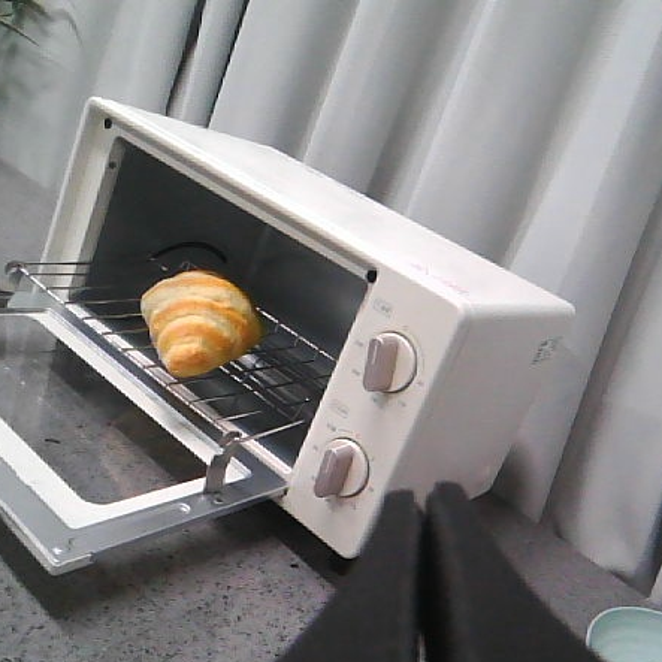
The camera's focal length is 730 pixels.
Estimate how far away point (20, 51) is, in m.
1.051
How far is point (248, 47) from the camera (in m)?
0.777
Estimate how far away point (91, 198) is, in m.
0.569
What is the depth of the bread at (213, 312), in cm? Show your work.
True size ≈ 7.2 cm
Edge pixels: (153, 341), (248, 296)
Size in pixels = sqrt((248 - 153)^2 + (341 - 296)^2) = 105 px
Distance from the camera = focal length * true size / size in pixels = 730 * 7.2 / 105 = 50.1 cm
